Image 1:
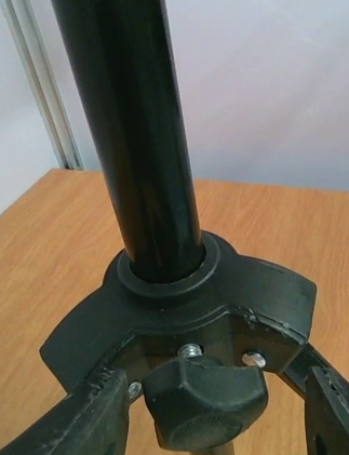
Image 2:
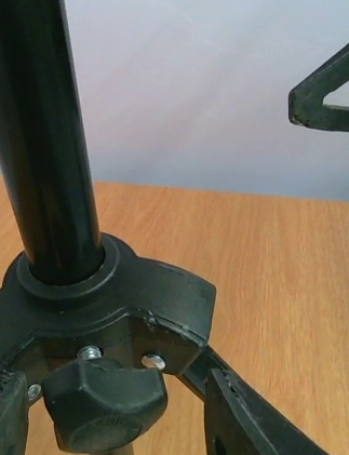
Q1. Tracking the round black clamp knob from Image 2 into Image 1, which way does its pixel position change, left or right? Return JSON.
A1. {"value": "right"}

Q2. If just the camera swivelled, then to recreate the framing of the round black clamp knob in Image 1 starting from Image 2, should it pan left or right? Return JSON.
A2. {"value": "left"}

